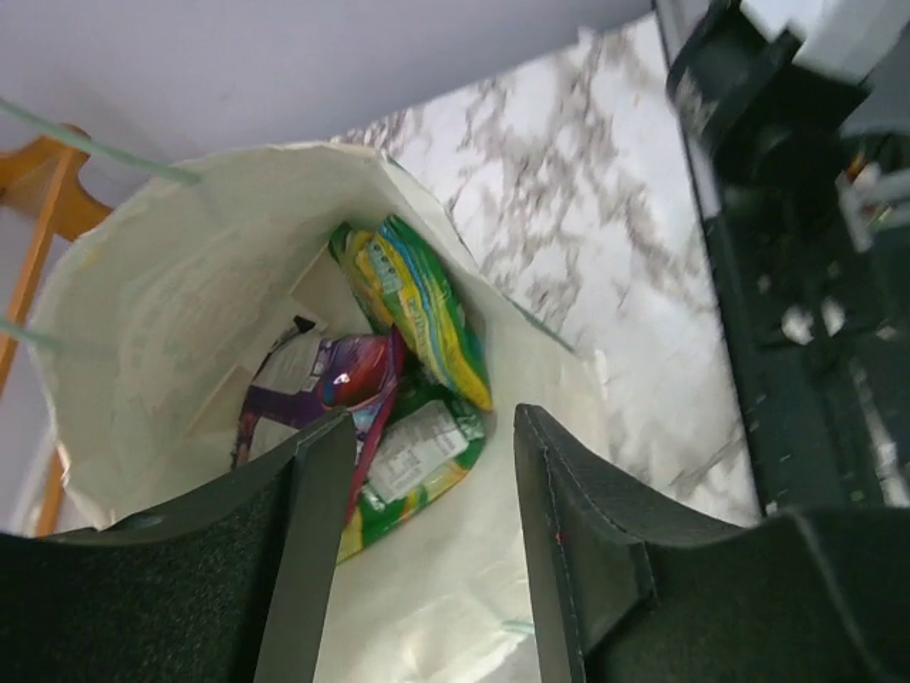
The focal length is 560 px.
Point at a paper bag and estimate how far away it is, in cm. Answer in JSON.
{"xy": [172, 299], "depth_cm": 26.6}
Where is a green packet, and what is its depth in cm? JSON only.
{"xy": [395, 276], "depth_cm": 31.3}
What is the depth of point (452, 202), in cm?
51.9
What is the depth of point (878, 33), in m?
0.239
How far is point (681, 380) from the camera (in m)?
0.359
